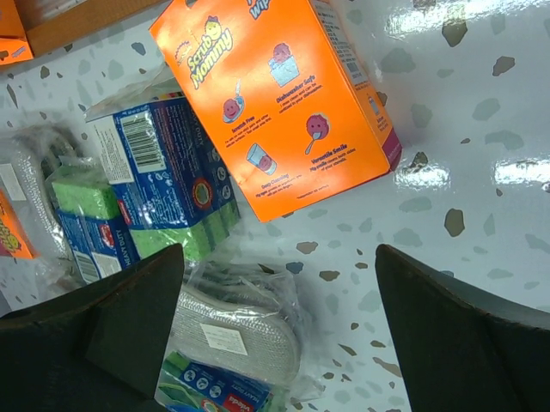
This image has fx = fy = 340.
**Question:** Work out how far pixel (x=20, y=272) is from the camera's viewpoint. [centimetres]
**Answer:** It's 58.9 cm away.

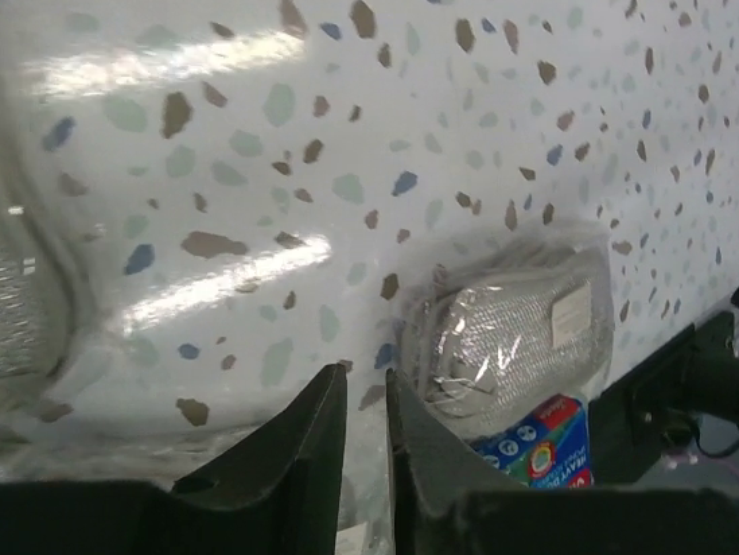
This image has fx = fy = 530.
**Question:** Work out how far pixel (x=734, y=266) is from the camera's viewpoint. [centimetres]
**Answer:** It's 56.9 cm away.

